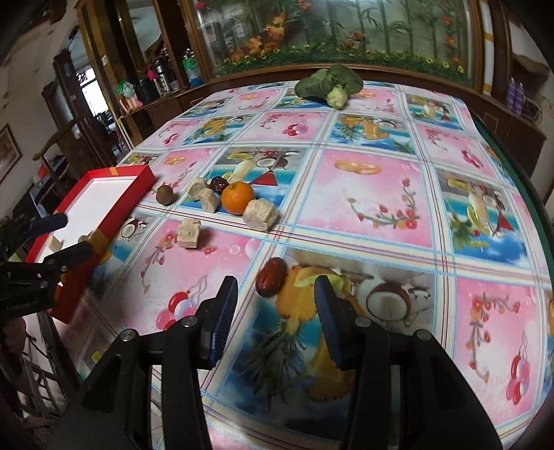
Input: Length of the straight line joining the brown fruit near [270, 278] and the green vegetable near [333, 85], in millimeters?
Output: 382 mm.
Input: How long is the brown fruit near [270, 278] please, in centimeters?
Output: 3.0 cm.
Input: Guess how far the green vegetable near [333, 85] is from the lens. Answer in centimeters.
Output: 33.2 cm.
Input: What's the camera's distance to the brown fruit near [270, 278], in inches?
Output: 5.6 in.
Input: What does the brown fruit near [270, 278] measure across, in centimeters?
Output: 1.8 cm.
